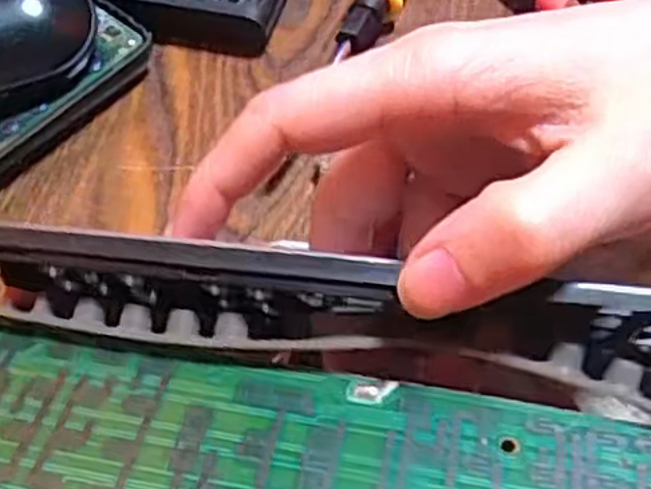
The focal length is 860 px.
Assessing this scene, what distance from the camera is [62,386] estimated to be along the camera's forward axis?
0.573 ft

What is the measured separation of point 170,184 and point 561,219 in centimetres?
16.1

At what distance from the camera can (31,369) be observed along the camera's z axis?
178 mm

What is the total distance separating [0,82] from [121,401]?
0.496ft

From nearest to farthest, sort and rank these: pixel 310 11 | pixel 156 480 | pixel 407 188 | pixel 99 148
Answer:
pixel 156 480 → pixel 407 188 → pixel 99 148 → pixel 310 11

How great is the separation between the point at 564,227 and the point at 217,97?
178 mm

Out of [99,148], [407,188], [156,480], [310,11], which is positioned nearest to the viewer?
[156,480]

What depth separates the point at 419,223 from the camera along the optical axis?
0.709 feet

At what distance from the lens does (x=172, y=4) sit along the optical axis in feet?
1.006

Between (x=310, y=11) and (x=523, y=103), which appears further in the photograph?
(x=310, y=11)

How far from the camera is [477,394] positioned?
0.560ft

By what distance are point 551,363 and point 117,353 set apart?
8.7 cm

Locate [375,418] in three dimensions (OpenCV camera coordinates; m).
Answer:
(0.009, 0.033, 0.168)

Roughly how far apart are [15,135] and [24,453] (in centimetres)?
14.6

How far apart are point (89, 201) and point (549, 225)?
0.579ft

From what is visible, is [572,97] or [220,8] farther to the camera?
[220,8]

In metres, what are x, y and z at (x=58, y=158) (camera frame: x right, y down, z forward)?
(-0.092, -0.030, 0.291)

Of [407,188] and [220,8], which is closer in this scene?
[407,188]

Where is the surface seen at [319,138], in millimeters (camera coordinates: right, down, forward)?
(-1, -23, 184)

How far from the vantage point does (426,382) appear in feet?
0.563

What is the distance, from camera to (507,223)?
15.1 centimetres

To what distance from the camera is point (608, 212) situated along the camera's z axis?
155 millimetres

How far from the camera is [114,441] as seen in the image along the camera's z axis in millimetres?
166
